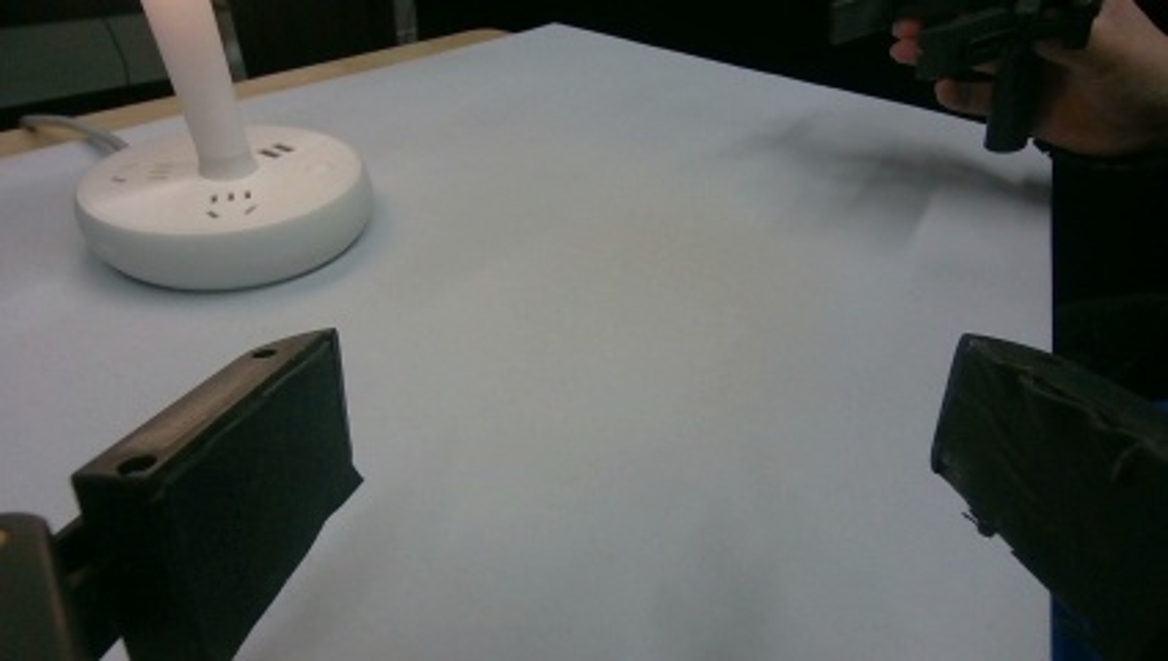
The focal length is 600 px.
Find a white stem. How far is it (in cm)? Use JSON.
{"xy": [221, 136], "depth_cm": 25.3}
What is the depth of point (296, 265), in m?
0.25
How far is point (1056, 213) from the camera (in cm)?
39.7
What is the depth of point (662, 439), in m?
0.21
